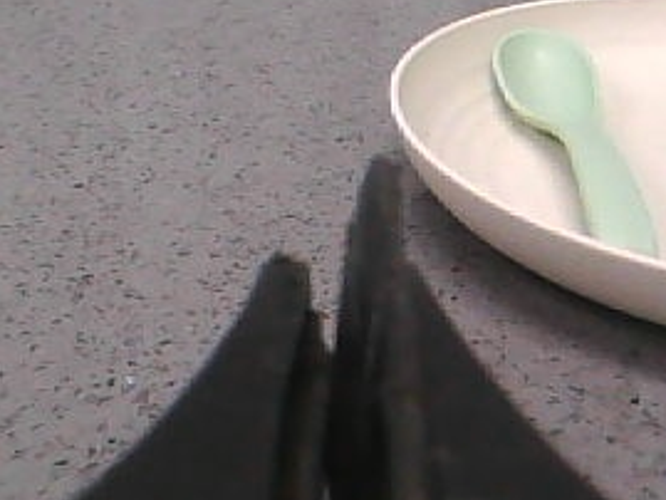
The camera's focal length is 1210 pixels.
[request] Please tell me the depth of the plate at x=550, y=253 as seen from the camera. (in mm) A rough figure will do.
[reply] 295 millimeters
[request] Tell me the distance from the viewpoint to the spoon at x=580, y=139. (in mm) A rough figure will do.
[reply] 373 millimeters
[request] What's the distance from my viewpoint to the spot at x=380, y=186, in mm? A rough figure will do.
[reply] 137 millimeters
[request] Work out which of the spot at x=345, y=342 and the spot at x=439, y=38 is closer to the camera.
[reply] The spot at x=345, y=342
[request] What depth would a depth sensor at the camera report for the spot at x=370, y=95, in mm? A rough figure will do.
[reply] 447 millimeters
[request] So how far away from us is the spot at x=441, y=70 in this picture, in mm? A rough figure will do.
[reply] 406 millimeters
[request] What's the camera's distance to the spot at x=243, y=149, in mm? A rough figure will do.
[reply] 399 millimeters
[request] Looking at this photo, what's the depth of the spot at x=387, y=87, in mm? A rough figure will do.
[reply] 455 millimeters
